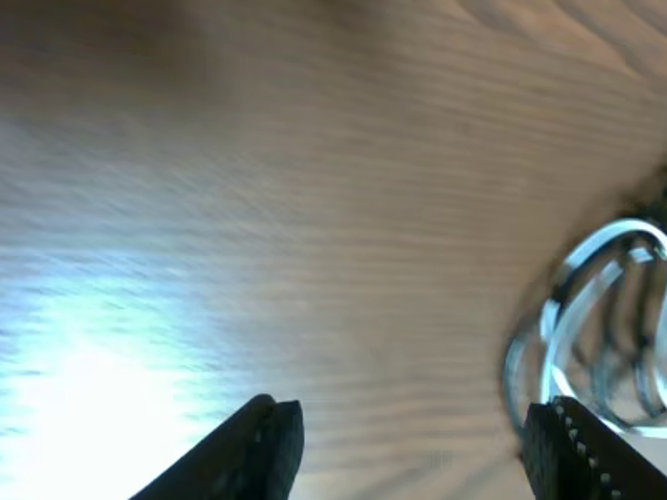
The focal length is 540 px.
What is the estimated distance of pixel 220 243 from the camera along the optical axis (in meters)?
0.17

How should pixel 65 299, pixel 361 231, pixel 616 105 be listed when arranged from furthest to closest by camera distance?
pixel 616 105 → pixel 361 231 → pixel 65 299

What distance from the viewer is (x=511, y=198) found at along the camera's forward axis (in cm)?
21.3

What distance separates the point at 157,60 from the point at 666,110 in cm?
22.3

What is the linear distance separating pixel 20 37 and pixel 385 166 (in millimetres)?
105

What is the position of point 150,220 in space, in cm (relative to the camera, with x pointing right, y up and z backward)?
(-5.1, 0.9, -16.2)

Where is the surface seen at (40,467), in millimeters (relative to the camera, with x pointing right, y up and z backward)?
(-84, -63, -172)

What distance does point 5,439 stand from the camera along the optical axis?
165 millimetres

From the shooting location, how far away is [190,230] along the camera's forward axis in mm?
167

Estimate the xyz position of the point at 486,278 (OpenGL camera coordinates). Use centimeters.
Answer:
(6.4, -1.2, -22.1)

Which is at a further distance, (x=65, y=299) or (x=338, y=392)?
(x=338, y=392)

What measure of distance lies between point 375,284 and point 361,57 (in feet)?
0.26

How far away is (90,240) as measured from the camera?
157 millimetres

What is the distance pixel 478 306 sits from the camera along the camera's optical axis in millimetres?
224

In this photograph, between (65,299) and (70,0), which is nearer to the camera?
(70,0)

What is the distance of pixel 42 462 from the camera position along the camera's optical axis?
171 millimetres

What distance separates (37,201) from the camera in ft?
0.49

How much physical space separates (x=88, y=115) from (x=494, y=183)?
139 millimetres

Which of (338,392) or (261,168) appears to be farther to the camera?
(338,392)

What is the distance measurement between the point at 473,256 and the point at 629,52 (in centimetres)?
11.4

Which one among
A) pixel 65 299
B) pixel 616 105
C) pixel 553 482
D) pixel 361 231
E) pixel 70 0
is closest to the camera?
pixel 553 482

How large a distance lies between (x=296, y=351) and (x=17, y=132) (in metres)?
0.10

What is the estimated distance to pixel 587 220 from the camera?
23.6cm
